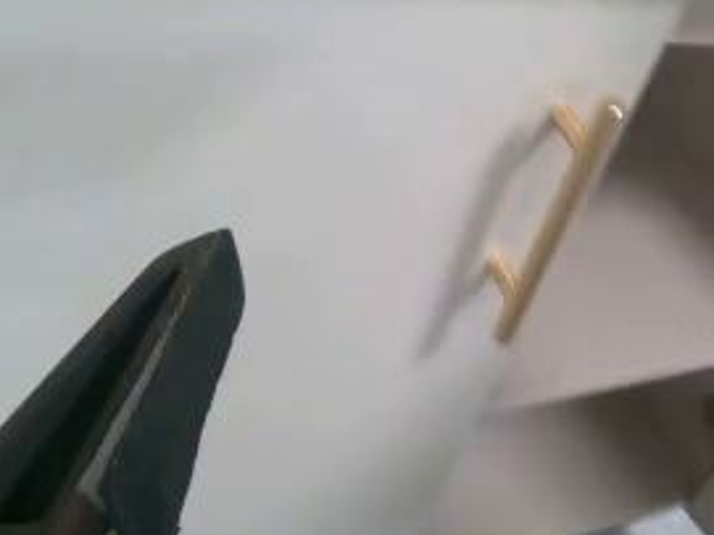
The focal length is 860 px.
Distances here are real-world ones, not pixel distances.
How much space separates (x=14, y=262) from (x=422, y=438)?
0.288m

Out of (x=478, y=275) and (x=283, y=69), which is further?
(x=478, y=275)

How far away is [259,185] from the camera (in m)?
0.303

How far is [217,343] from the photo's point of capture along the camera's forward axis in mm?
127

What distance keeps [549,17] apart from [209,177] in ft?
0.411

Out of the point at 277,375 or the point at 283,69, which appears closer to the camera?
the point at 283,69

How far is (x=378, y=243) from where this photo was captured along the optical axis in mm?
353

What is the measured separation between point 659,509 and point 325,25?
0.733 metres

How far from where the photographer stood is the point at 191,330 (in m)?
0.116

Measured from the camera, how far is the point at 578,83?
321 mm

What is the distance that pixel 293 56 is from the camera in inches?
10.42

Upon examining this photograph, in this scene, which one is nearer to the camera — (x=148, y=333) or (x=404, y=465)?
(x=148, y=333)

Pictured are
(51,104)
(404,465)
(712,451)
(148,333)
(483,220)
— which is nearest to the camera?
(148,333)

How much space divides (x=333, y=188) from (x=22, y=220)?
10.0 cm

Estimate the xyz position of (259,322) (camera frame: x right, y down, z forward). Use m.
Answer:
(-0.038, 0.023, 0.365)

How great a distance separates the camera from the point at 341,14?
0.258 m

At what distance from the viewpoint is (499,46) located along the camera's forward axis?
0.954 feet

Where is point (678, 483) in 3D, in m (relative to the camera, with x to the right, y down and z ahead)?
(0.338, 0.228, 0.860)

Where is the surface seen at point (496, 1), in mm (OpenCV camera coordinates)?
(45, -85, 275)

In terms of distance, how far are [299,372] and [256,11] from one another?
19.8cm

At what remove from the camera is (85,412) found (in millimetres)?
99

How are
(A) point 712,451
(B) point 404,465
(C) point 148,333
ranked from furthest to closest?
(A) point 712,451 → (B) point 404,465 → (C) point 148,333

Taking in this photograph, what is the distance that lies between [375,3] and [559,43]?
0.077m
